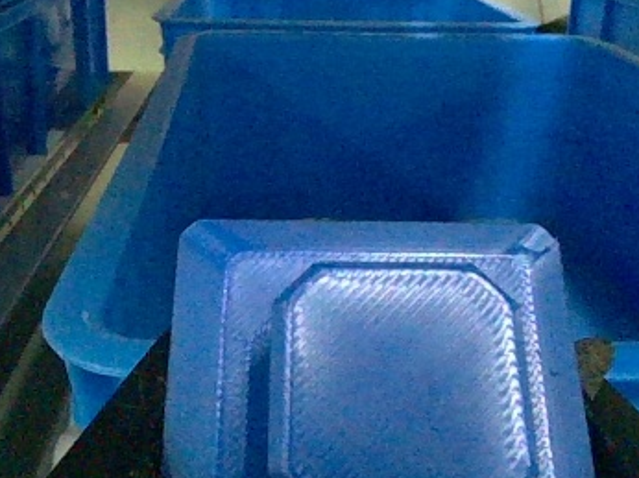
Operator: How far is the large blue crate located at (119, 285) located from point (226, 312)?
a) 337 mm b) 235 mm c) 164 mm d) 484 mm
Robot: c)
Operator: How far is point (137, 445) located from point (128, 310)?
a) 171 mm b) 108 mm c) 270 mm
Robot: a)
Operator: How far is point (316, 314) located from point (277, 475)?
a) 14 mm b) 28 mm c) 58 mm
Robot: a)
Operator: How far is point (329, 466) located from point (229, 0)?
a) 991 mm b) 2162 mm c) 454 mm d) 4719 mm
Robot: a)
Operator: Which of the large blue crate located at (119, 285) and point (277, 475) is at the greater distance from the camera?
a) point (277, 475) b) the large blue crate located at (119, 285)
Robot: b)
Operator: Who is nearer to the camera, point (316, 314) or point (229, 0)?
a) point (316, 314) b) point (229, 0)
Robot: a)
